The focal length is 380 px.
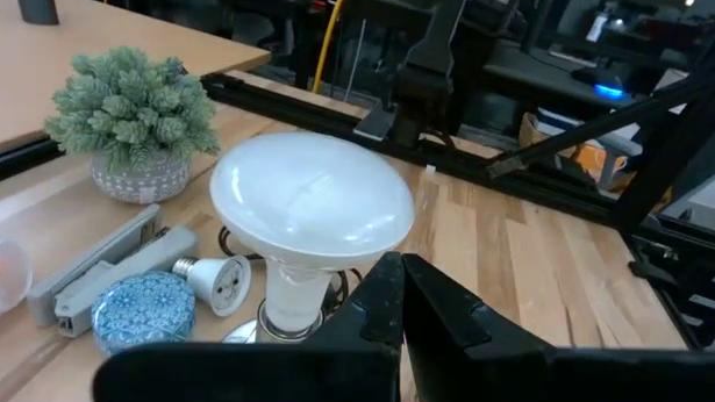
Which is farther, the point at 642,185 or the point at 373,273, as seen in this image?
the point at 642,185

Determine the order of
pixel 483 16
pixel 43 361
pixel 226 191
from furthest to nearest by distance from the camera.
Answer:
pixel 483 16 → pixel 43 361 → pixel 226 191

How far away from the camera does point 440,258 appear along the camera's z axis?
0.42 meters

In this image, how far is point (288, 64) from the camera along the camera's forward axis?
2.39 meters

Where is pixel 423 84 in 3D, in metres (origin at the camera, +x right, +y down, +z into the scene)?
(0.095, -0.167, 0.540)

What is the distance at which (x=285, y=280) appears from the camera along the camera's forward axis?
0.628 feet

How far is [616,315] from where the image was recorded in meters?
0.41

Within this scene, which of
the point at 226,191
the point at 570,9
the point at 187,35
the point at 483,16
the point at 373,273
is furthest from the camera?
the point at 570,9

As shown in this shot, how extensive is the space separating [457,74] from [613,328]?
640 millimetres

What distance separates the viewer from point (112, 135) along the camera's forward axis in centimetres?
32.2

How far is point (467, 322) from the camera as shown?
2.55 inches

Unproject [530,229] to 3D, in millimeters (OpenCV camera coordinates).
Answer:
(239, 39, 518)

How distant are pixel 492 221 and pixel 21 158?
550 millimetres

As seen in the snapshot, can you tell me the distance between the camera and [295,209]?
0.508ft

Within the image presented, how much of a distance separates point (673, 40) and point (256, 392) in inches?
153.36

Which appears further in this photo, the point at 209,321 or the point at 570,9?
the point at 570,9

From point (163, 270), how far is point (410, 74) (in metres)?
0.41

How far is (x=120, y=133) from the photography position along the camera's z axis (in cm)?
30.6

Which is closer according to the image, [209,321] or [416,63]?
[209,321]

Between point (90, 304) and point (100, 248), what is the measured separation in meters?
0.05

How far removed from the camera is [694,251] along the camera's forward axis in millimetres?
557

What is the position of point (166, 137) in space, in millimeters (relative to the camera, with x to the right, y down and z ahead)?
(-167, -55, 328)

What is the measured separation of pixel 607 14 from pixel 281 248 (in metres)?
3.67
